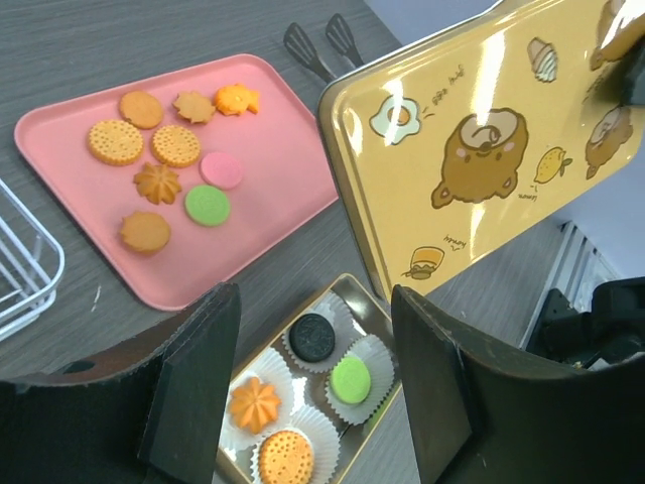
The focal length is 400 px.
Prompt: How far does the hand have to reach forward to get level with the black cookie? Round it. Spell it out.
Response: nine centimetres

Prompt: How far to the left or right of where the gripper is pointing is the pink tray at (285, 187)? Round it. Spell it out.
Response: left four centimetres

Prompt: Find the left/right offset of the yellow bear-printed tin lid relative to the tips of the gripper. Round it. Spell it out.
Response: right seven centimetres

